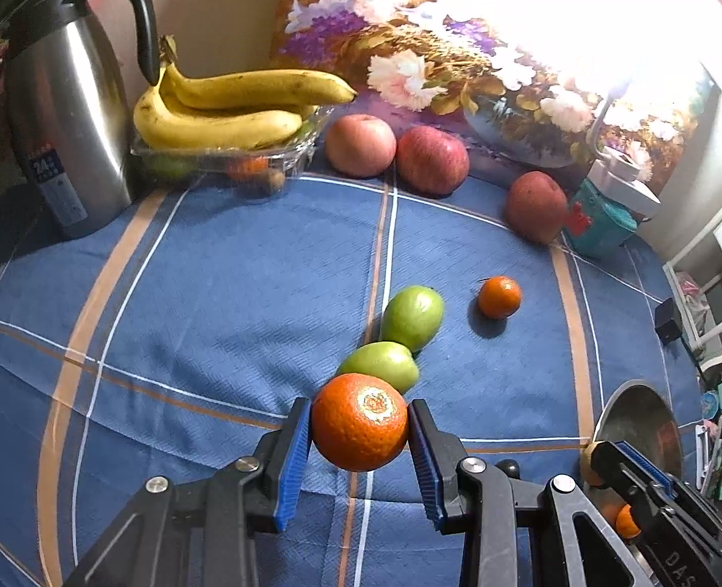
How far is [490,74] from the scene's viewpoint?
0.841ft

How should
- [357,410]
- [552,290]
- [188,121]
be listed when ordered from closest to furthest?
1. [357,410]
2. [188,121]
3. [552,290]

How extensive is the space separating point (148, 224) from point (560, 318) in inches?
15.81

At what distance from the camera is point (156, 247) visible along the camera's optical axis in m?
0.22

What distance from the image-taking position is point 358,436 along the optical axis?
9.5cm

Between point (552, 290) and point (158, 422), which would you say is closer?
point (158, 422)

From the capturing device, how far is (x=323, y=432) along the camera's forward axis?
0.10 metres

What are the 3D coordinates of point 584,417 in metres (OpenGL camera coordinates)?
(0.204, -0.106, -0.208)

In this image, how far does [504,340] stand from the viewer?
23.2 cm

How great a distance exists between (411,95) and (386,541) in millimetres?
400

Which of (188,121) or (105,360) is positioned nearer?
(105,360)

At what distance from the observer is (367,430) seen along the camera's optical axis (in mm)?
96

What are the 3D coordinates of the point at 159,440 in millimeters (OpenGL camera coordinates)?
(-126, -88, -145)

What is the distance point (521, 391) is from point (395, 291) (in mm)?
128

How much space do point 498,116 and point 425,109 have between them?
3.41 inches

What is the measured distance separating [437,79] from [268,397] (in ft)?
1.13

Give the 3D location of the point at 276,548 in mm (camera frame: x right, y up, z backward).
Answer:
(-48, -144, -127)

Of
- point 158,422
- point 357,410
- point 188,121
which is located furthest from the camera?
point 188,121

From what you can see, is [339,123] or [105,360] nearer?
[105,360]

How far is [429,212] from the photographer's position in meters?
0.29

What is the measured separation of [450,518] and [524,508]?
0.82 inches

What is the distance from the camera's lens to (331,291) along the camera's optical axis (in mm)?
224

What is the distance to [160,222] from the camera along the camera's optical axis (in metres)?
0.23
